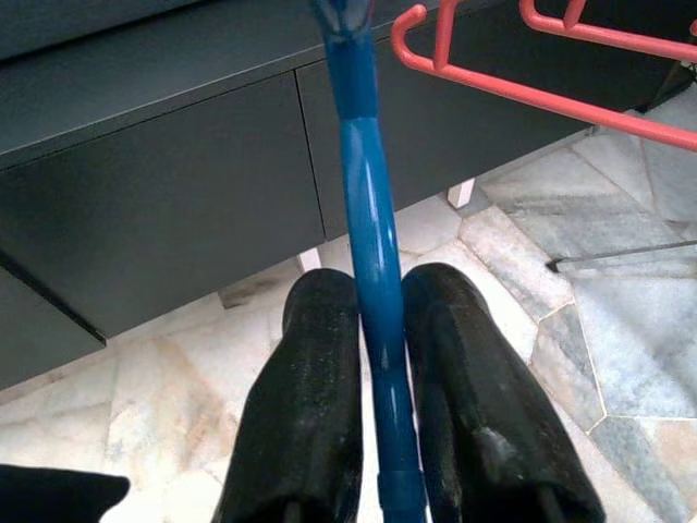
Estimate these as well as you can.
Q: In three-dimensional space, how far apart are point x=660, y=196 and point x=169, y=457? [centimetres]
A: 117.0 cm.
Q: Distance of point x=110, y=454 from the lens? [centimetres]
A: 78.0 cm.
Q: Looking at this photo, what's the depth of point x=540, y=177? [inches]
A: 42.0 in.
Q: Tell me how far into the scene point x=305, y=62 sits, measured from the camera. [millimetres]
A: 451 mm.
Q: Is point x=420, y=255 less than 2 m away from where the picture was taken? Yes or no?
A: Yes.
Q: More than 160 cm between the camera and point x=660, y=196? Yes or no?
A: No.
